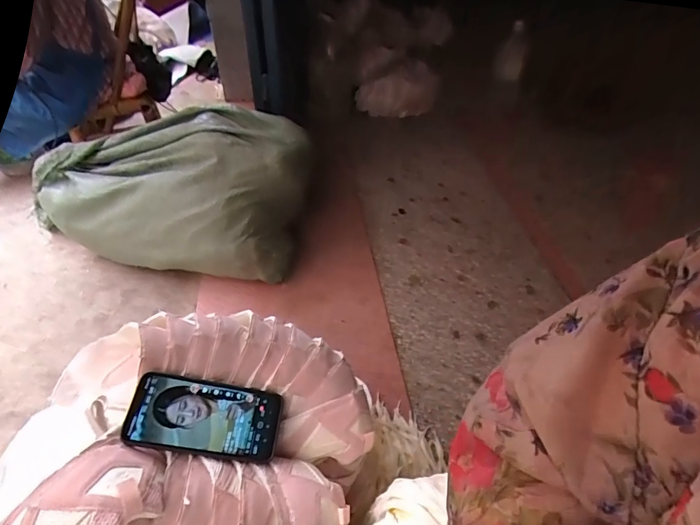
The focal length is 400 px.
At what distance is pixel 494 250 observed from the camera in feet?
4.159

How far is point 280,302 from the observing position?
42.96 inches

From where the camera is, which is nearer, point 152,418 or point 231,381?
point 152,418

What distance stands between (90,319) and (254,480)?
86.7 centimetres

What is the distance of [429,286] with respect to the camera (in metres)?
1.176

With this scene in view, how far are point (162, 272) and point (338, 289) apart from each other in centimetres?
52.6

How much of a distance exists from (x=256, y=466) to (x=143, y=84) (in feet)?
4.514

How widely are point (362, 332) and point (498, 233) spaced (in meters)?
0.629

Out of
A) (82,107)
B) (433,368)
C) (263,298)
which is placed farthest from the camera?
(82,107)

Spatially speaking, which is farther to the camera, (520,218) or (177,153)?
(520,218)

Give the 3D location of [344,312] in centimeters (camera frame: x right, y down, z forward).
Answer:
(-1.7, 13.9, 109.1)

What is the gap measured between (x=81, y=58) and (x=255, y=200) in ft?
2.534

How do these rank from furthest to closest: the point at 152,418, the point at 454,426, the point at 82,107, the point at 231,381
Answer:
the point at 82,107, the point at 454,426, the point at 231,381, the point at 152,418

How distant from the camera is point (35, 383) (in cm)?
95.0

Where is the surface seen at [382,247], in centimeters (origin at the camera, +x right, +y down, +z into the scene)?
(10.5, -4.8, 127.5)

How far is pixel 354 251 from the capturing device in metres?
1.238

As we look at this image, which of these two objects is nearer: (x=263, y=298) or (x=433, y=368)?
(x=433, y=368)

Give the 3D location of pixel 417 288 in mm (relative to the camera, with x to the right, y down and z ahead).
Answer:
(197, 78, 1165)

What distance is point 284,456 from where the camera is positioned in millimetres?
496

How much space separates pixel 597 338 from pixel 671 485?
7.5cm

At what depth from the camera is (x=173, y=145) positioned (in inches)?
40.19

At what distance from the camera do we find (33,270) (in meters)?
1.188

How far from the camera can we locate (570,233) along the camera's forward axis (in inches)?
58.02
